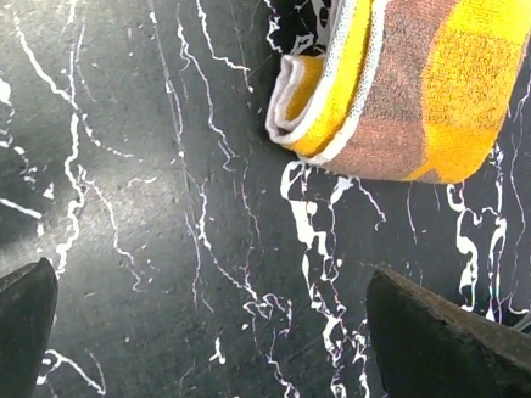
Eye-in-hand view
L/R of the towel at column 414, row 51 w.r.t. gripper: right
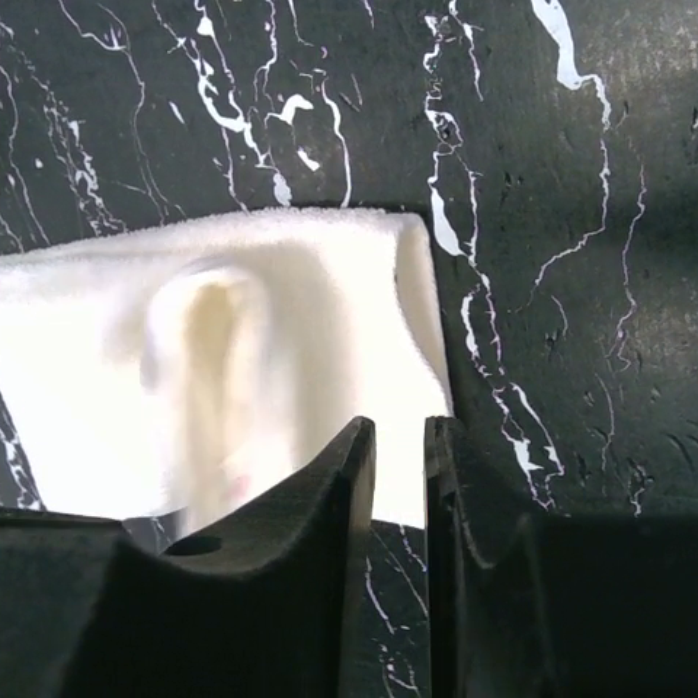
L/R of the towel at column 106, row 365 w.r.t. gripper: left
